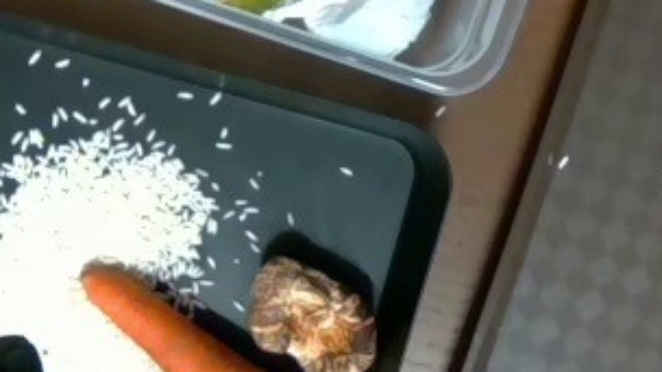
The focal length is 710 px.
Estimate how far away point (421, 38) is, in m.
0.324
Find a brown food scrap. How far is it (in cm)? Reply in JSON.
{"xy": [312, 323], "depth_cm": 30.4}
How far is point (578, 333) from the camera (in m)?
0.333
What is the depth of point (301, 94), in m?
0.311
